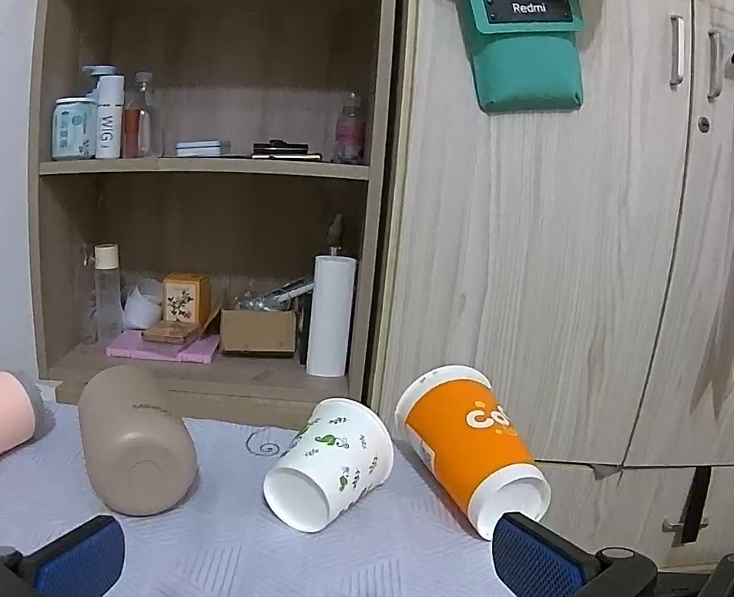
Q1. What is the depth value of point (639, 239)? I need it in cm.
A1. 68.2

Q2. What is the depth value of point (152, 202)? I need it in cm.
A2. 95.8

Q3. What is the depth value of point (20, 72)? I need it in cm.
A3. 95.6

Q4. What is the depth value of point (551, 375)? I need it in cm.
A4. 72.1

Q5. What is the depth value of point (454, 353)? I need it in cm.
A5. 70.8

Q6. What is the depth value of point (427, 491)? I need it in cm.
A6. 41.6

